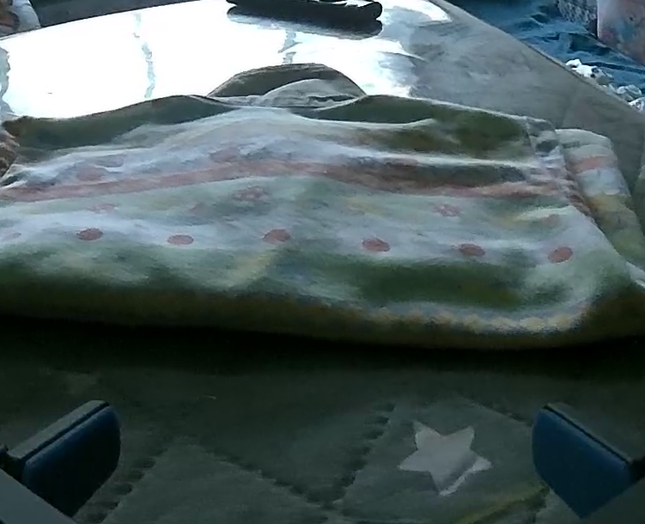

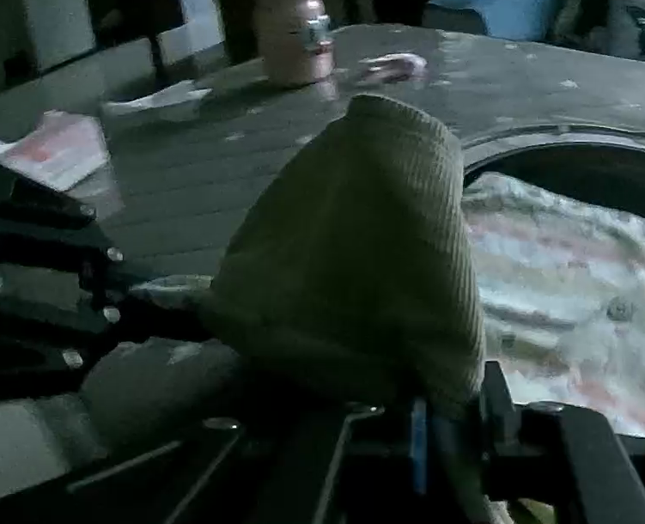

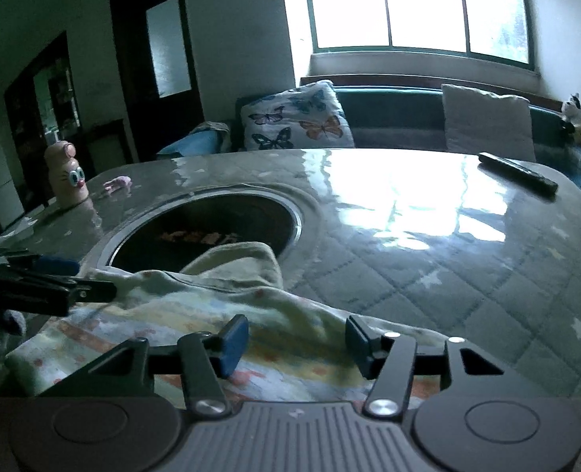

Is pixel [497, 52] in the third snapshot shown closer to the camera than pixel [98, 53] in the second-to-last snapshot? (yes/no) yes
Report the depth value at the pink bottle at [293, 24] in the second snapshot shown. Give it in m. 0.716 m
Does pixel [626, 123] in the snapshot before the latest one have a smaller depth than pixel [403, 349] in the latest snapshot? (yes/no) no
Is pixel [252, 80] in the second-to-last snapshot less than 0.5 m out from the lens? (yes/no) no
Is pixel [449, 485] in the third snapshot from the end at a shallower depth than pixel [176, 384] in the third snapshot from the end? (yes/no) yes
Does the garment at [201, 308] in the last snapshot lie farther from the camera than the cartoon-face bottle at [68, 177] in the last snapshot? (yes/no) no
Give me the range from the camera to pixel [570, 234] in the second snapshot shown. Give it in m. 0.395 m
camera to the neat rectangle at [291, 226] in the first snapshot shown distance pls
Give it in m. 0.245 m
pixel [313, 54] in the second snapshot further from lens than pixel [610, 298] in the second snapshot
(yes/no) yes
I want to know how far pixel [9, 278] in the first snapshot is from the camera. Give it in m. 0.224 m
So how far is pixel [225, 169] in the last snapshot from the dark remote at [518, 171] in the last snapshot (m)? 0.527 m
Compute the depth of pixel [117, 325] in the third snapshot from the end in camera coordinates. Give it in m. 0.235 m
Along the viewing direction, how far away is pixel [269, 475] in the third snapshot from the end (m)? 0.183 m
